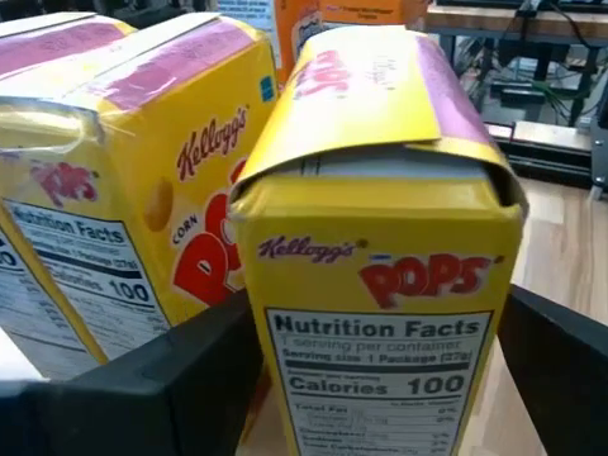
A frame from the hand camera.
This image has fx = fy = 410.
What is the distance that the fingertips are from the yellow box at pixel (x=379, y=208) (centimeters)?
5.5 cm

